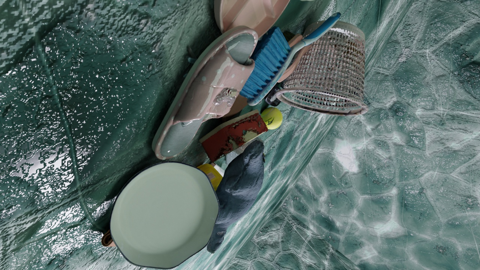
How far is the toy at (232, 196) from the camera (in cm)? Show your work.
Opposite edges: (258, 140), (211, 253)
Physical size ≈ 27.6 cm
Size in the image = √((258 − 211)² + (253 − 140)²) = 122 px
Focal length ≈ 340 px
Distance = focal length × physical size ÷ size in the image = 340 × 27.6 ÷ 122 = 76.9 cm
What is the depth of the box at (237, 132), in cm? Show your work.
Opposite edges: (204, 150), (261, 117)
Physical size ≈ 15.2 cm
Size in the image = √((261 − 204)² + (150 − 117)²) = 66 px
Distance = focal length × physical size ÷ size in the image = 340 × 15.2 ÷ 66 = 78.3 cm
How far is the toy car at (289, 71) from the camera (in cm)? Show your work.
Opposite edges: (299, 55), (280, 83)
Physical size ≈ 9.6 cm
Size in the image = √((299 − 280)² + (83 − 55)²) = 34 px
Distance = focal length × physical size ÷ size in the image = 340 × 9.6 ÷ 34 = 96.0 cm
